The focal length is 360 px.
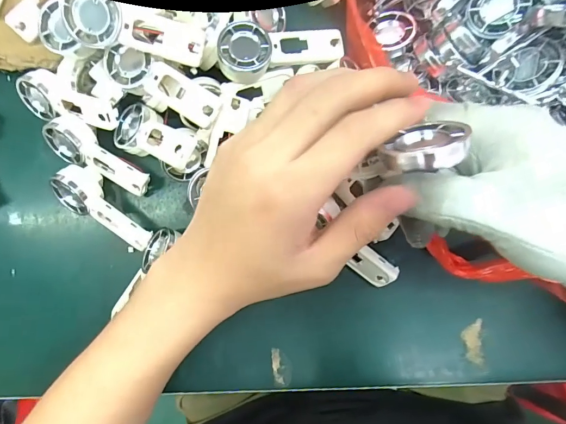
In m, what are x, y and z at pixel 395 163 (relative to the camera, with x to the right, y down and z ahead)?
(0.049, -0.022, 0.165)

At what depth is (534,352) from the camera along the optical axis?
0.28 metres

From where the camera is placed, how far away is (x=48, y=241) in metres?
0.32

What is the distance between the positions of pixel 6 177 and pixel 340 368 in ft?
1.11

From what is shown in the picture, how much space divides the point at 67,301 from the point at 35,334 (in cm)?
4.4

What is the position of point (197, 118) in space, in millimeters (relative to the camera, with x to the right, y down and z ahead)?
(-60, -65, 251)

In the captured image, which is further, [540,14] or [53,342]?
[53,342]

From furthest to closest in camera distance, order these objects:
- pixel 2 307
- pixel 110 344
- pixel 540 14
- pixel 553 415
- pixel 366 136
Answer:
pixel 553 415 → pixel 2 307 → pixel 540 14 → pixel 110 344 → pixel 366 136

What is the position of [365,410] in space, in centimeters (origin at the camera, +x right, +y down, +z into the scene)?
(8.6, 21.1, 39.5)

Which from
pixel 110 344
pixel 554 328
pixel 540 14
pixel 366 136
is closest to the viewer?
pixel 366 136

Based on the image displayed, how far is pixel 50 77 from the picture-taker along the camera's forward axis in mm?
282

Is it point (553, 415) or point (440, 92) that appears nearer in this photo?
point (440, 92)

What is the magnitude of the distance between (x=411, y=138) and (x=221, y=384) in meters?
0.25

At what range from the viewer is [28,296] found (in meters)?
0.32

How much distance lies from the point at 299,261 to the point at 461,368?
192 millimetres

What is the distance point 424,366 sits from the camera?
0.28 m

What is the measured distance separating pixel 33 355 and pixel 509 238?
0.37 meters

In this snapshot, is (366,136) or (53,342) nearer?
(366,136)

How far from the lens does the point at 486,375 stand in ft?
0.93

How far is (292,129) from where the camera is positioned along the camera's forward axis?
166 millimetres

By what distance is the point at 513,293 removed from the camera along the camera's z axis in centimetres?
28.4

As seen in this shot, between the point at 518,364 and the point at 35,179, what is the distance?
426mm

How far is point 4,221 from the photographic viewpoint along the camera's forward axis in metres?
0.32
